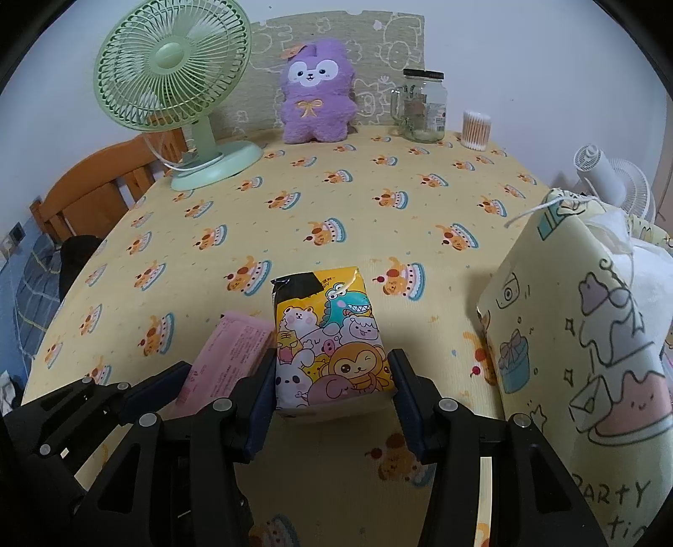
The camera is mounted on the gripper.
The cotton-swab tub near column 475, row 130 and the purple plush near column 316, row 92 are 29.4 cm apart.
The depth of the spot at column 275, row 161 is 36.3 cm.
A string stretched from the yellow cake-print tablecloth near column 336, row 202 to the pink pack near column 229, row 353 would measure 18.6 cm.
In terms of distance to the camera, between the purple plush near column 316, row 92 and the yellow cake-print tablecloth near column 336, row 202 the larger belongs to the purple plush.
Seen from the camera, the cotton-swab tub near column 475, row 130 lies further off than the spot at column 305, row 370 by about 25.6 cm.
